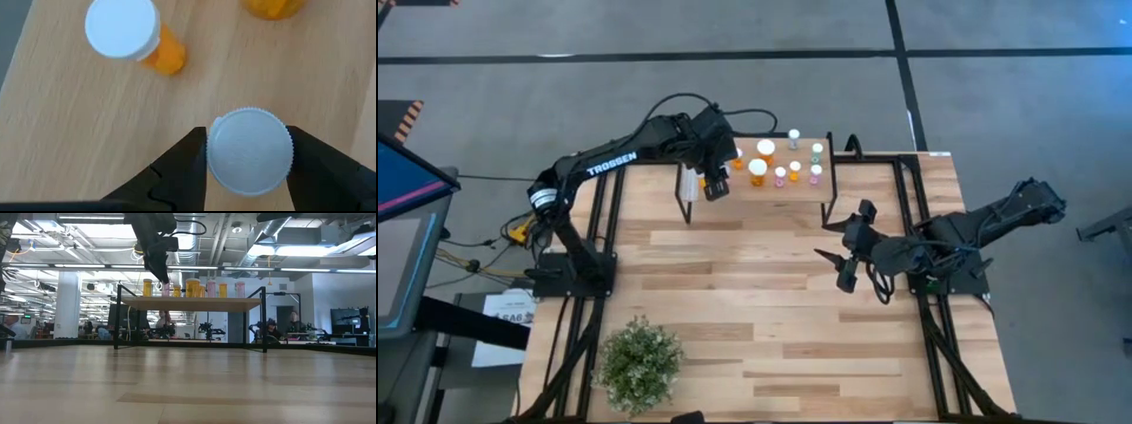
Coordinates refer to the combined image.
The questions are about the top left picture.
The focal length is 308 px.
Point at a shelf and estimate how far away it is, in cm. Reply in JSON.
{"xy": [336, 85], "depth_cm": 15.4}
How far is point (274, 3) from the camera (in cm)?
14.2
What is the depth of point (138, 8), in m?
0.106
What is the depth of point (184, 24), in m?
0.166
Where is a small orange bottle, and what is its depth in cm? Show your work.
Pixel: (248, 152)
Edges: (249, 108), (249, 196)
Apparent span = 196 - 108 = 88 px
True span: about 2.6 cm
Distance = focal length * true span / apparent span = 308 * 2.6 / 88 = 9.1 cm
